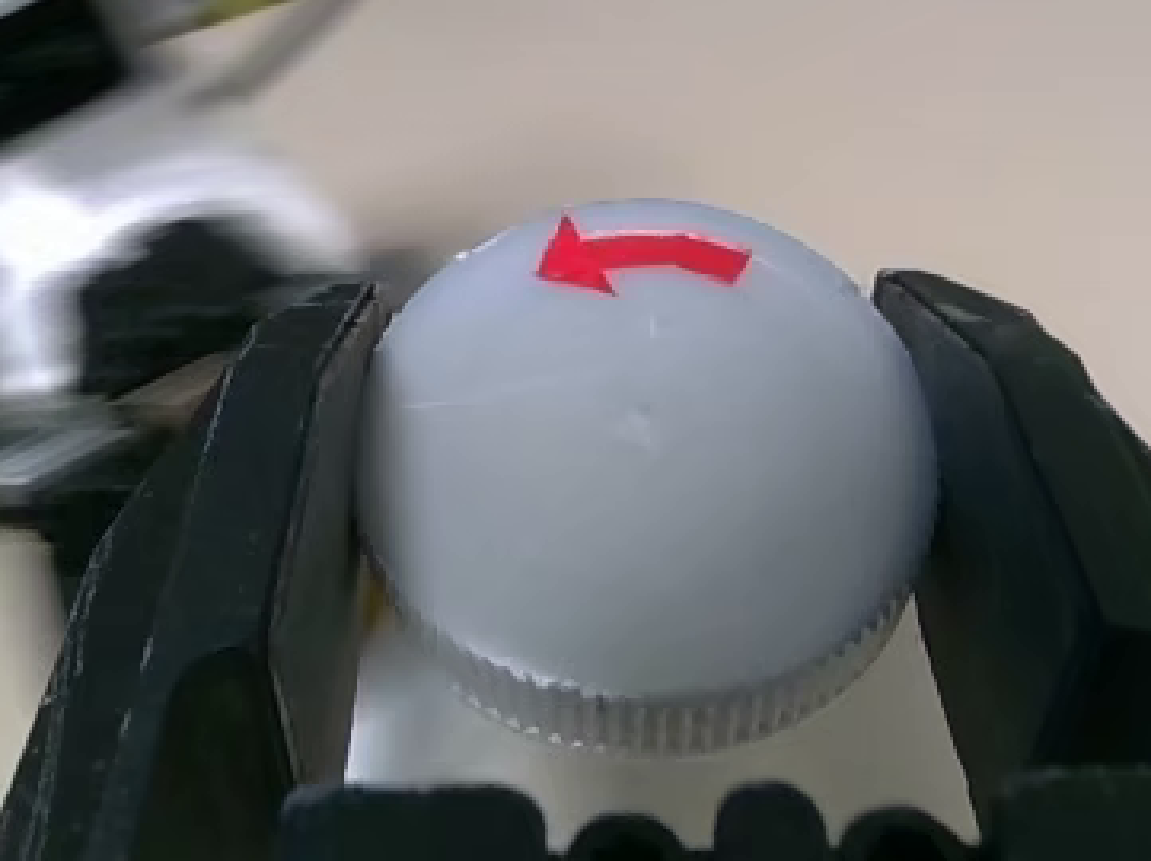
Q1. The cap: how wide?
A1. 0.048 m, roughly.

Q2. camera to the cap distance pls
A2. Roughly 0.102 m from the viewpoint.

